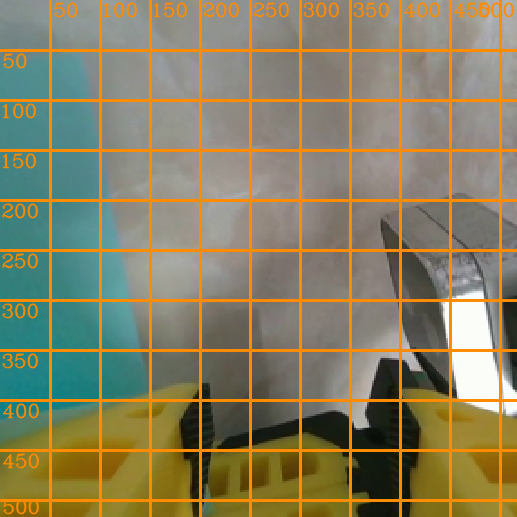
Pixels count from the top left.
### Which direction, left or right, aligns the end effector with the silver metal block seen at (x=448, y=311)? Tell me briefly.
Right, I think.

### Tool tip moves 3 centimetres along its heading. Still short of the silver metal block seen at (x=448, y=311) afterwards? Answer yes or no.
No

